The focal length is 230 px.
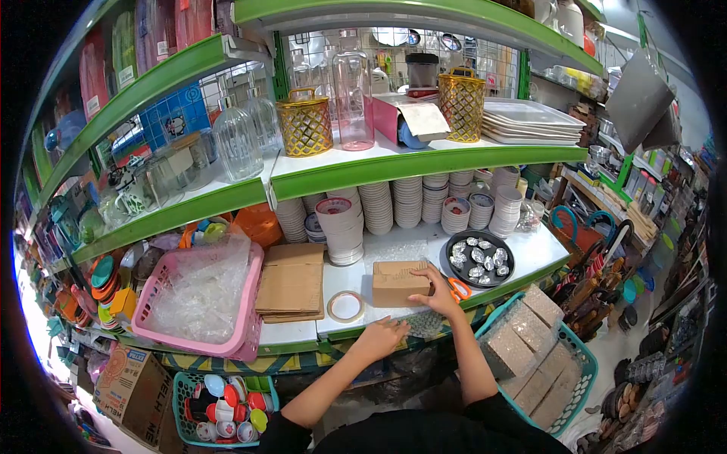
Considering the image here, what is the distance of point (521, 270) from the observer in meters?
0.569

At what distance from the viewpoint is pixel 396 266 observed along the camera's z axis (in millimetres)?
545

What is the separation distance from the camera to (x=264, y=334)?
497 millimetres

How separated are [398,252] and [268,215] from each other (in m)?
0.461

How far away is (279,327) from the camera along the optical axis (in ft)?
1.688

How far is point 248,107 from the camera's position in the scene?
368 millimetres

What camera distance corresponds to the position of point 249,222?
0.726m

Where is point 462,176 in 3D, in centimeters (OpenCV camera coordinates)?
(29.2, -15.0, 67.0)

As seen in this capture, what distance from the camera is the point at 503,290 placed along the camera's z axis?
56.4cm

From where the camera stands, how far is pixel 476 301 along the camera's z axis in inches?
21.65

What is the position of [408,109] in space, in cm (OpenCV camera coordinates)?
(6.8, -19.7, 35.8)

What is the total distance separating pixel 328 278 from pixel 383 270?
0.179 meters

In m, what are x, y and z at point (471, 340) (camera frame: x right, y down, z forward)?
(0.219, 0.246, 0.414)

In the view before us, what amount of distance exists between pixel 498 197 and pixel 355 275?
0.499 metres

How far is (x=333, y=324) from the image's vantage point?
52.2cm
